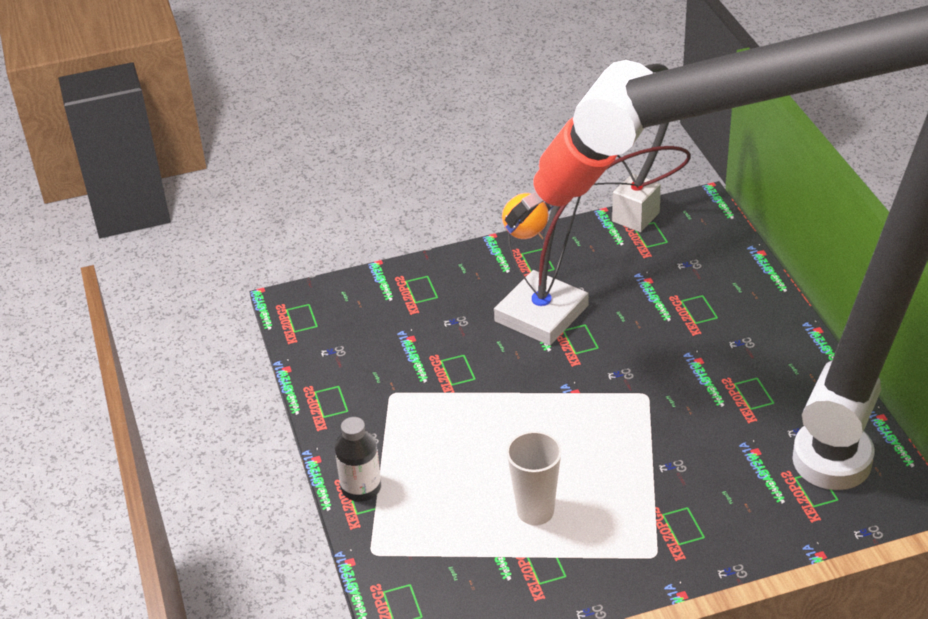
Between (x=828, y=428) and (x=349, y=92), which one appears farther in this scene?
(x=349, y=92)

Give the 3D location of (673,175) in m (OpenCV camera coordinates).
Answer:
(0.482, -0.309, 3.531)

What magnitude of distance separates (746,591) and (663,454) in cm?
77.2

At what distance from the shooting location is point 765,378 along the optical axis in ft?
7.140

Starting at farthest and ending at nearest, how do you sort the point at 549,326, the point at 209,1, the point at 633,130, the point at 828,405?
the point at 209,1 → the point at 549,326 → the point at 828,405 → the point at 633,130

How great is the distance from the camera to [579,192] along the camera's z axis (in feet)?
6.266

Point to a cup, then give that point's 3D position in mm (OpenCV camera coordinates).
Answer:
(534,475), at (88, 206, 1916)

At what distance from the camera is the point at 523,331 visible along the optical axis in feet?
7.428

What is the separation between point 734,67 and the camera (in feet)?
5.551

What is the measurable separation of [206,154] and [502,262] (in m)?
1.480

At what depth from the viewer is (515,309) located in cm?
226.6

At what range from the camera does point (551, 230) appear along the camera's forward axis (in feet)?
7.300

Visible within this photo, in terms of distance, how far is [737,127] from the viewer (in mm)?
2444

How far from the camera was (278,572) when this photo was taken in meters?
2.722

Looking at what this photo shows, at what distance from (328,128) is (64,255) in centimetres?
71.7

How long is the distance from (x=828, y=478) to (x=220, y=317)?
5.229 feet

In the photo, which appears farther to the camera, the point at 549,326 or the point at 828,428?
the point at 549,326

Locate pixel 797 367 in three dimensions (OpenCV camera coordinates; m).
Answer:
(0.474, 0.083, 2.190)
